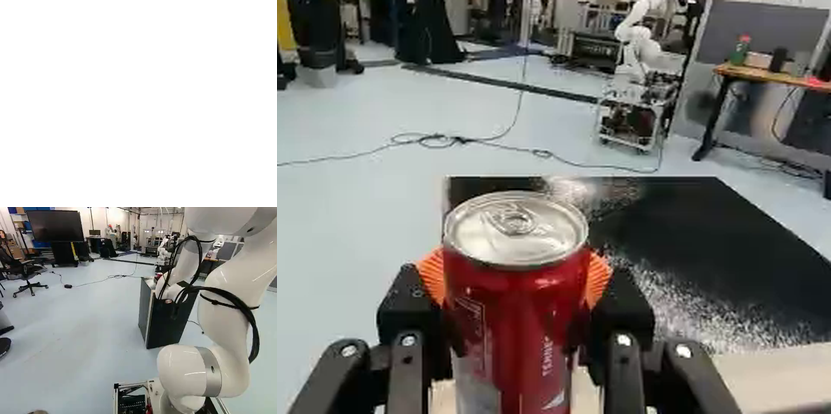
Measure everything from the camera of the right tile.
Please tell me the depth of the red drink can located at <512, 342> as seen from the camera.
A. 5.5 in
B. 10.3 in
A
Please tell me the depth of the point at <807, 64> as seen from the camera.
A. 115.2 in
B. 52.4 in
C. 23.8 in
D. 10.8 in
A
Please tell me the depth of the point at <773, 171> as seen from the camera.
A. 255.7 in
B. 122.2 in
B
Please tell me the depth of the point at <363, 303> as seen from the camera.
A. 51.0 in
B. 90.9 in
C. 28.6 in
A
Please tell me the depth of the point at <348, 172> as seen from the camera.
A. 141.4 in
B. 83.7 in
B
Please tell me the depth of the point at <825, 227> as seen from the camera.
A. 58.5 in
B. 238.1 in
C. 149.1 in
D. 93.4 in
D
